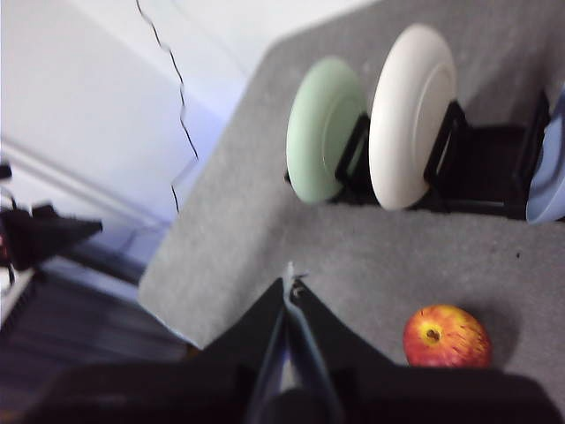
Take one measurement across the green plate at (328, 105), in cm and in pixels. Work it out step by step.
True size ≈ 18.4 cm
Edges: (300, 199), (343, 62)
Size in the image = √((343 − 300)² + (199 − 62)²) = 144 px
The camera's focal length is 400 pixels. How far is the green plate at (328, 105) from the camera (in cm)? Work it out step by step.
Depth = focal length × true size / size in the image = 400 × 18.4 / 144 = 51.1 cm
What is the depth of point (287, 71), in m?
0.964
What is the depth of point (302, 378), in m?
0.103
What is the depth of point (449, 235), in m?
0.467
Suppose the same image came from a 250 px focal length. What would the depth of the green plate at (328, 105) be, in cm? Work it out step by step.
Depth = focal length × true size / size in the image = 250 × 18.4 / 144 = 31.9 cm
